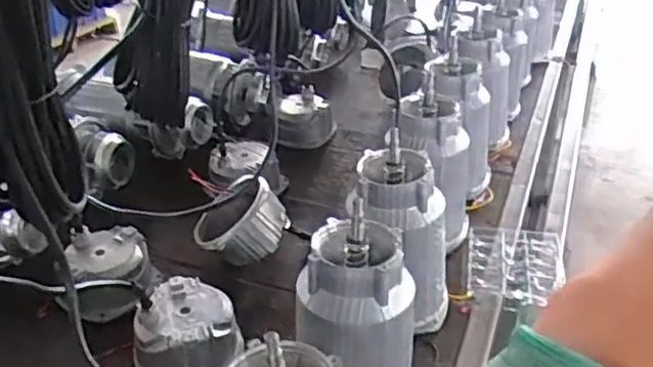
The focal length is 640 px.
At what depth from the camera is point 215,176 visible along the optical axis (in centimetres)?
110.9

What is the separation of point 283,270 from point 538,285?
36.7cm

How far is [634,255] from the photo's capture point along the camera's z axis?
0.899ft

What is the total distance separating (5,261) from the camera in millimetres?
947

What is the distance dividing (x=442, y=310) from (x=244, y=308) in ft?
0.879

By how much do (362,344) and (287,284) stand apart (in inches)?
12.97

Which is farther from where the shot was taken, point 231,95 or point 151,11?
point 231,95

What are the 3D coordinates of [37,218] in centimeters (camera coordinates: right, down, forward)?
(-22.4, 2.7, 49.6)

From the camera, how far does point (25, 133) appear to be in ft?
1.510

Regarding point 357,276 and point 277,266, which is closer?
point 357,276

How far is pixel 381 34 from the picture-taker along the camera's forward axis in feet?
5.746

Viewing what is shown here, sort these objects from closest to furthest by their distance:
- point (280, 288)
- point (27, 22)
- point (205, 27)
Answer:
point (27, 22), point (280, 288), point (205, 27)

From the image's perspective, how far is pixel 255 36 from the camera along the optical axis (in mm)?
842

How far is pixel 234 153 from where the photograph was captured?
3.748ft

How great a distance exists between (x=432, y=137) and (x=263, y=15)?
0.912 ft

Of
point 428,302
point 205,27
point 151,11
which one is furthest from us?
point 205,27

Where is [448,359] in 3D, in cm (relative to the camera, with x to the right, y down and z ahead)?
(15.2, 21.8, 79.5)

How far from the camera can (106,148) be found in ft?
3.514

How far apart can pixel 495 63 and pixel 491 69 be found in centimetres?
1.5

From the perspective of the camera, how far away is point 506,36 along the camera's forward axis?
126.0 centimetres

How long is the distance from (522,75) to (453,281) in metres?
0.632

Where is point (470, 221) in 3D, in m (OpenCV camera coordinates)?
(0.232, 0.062, 1.033)
